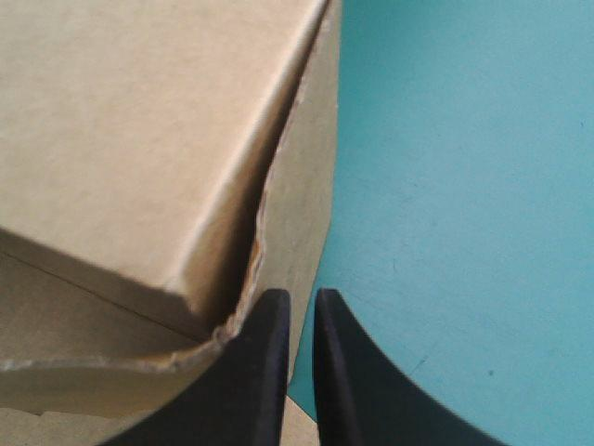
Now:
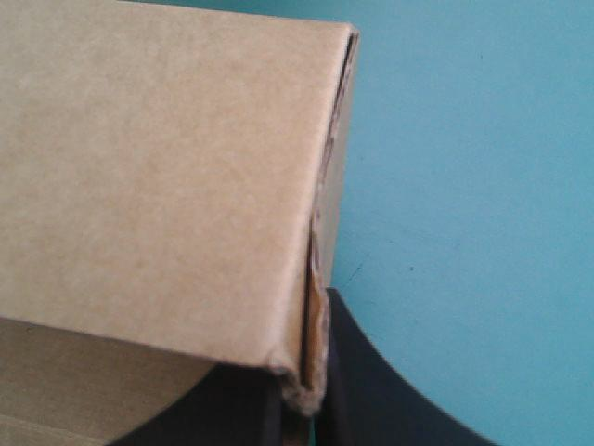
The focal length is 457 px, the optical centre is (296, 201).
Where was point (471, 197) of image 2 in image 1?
[570, 292]
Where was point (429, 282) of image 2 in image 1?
[513, 393]
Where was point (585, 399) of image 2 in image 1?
out of view
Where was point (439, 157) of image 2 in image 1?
[531, 238]
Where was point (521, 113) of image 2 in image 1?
out of view
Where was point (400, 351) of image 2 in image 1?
out of view
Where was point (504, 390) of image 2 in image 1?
out of view
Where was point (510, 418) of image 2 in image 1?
out of view
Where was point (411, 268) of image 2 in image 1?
[490, 372]
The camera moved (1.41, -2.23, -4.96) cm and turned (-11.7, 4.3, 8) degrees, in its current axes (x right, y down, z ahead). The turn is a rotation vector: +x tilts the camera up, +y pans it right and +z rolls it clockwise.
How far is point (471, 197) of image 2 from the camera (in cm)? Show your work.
Match in image 1: (570, 292)
Lens distortion: small
Without the rotation = (570, 292) rotated by (11.7, -4.3, -8) degrees = (526, 162)
Disparity in x = 526 − 471 = 55 px
Pixels from centre = 526 − 296 = 230 px
Depth = (focal length × move right − pixels from centre × move ahead) ÷ disparity = (457 × 1.41 − 230 × (-4.96)) ÷ 55 = (644.37 − (-1140.8)) ÷ 55 = 1785.17 ÷ 55 = 32.5 cm
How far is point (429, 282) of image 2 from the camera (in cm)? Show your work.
Match in image 1: (513, 393)
Lens distortion: small
Without the rotation = (513, 393) rotated by (11.7, -4.3, -8) degrees = (478, 260)
Disparity in x = 478 − 429 = 49 px
Pixels from centre = 478 − 296 = 182 px
Depth = (focal length × move right − pixels from centre × move ahead) ÷ disparity = (457 × 1.41 − 182 × (-4.96)) ÷ 49 = (644.37 − (-902.72)) ÷ 49 = 1547.09 ÷ 49 = 31.6 cm
